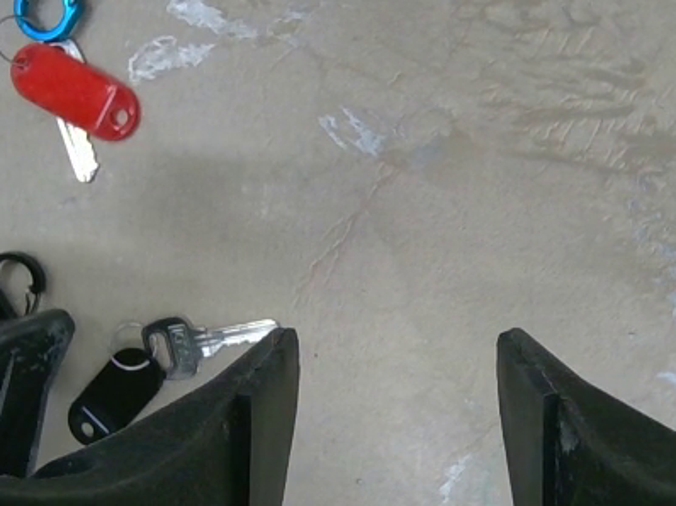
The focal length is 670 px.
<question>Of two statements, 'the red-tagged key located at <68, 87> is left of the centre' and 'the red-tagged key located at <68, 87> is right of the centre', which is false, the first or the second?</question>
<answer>the second</answer>
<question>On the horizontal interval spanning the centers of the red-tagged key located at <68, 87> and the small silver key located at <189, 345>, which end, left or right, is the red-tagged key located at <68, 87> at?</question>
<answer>left</answer>
